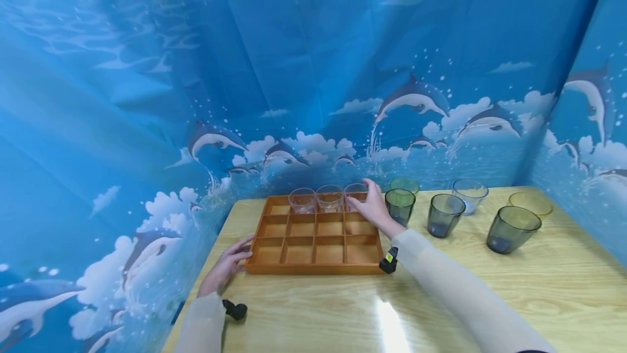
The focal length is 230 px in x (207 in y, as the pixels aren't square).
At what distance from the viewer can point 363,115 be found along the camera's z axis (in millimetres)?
618

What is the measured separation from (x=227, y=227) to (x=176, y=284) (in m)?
0.240

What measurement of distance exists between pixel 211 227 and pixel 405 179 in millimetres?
626

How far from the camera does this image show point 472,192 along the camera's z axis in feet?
2.196

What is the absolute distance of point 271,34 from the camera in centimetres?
52.6

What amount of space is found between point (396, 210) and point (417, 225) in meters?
0.108

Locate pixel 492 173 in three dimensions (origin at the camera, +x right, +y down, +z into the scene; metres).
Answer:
(0.551, -0.010, 0.719)

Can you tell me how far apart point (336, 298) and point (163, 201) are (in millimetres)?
467

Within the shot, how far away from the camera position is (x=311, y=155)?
701 millimetres

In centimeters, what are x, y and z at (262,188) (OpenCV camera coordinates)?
(-17.7, 4.3, 80.6)

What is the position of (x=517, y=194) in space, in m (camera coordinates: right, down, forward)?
(0.536, 0.053, 0.614)

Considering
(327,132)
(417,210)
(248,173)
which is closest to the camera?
(327,132)

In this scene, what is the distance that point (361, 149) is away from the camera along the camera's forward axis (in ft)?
2.252

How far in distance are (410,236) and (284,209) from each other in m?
0.459

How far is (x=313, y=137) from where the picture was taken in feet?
2.163

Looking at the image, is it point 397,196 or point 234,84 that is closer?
point 234,84

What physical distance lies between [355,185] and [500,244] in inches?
15.65

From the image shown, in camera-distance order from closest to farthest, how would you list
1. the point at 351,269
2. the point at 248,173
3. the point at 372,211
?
the point at 372,211, the point at 351,269, the point at 248,173

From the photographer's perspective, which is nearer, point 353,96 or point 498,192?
point 353,96

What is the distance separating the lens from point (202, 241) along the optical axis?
0.657 m

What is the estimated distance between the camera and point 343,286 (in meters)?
0.553

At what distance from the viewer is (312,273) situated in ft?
1.930

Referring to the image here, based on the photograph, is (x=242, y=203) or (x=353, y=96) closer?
(x=353, y=96)
